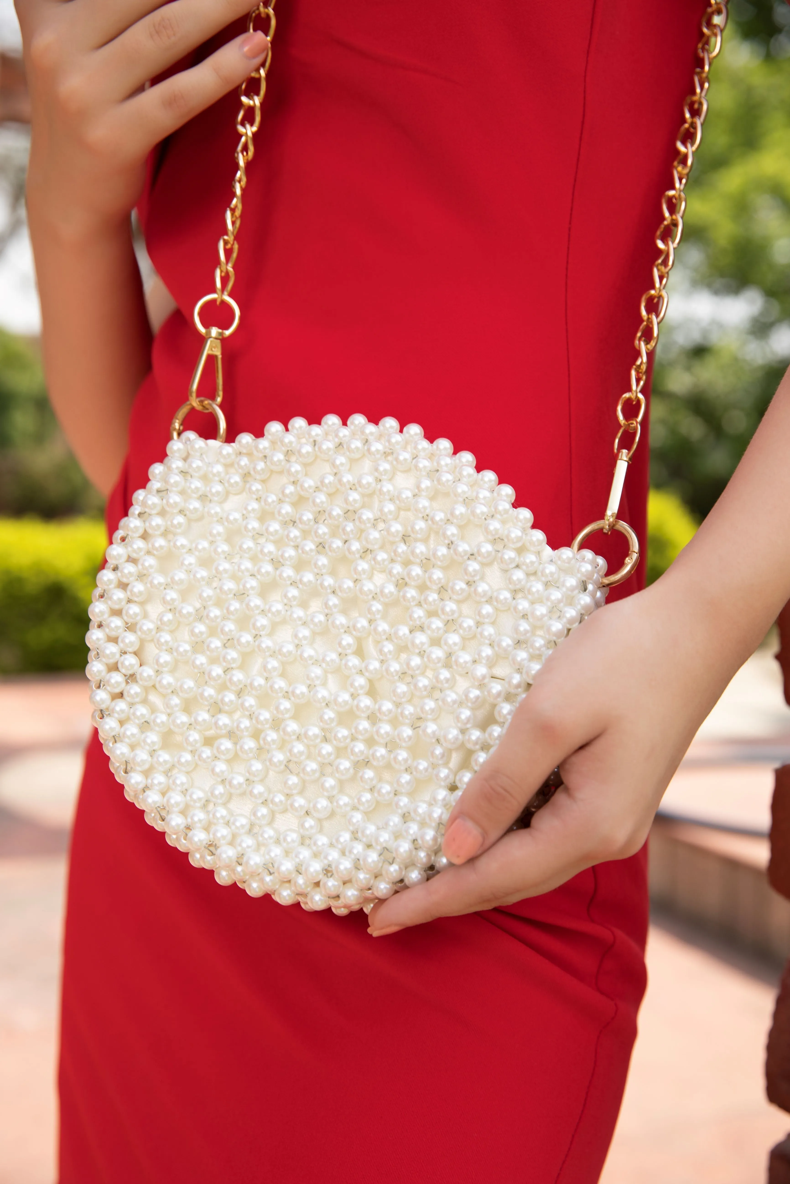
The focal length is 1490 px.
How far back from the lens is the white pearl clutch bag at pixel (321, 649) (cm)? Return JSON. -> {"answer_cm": 52.7}
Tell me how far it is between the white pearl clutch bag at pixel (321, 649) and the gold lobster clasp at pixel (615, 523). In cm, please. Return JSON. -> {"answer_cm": 11.2}
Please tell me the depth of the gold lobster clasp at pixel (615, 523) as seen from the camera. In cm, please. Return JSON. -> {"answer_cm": 51.2}
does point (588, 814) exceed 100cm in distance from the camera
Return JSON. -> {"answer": false}
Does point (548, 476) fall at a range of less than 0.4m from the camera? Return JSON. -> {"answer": false}
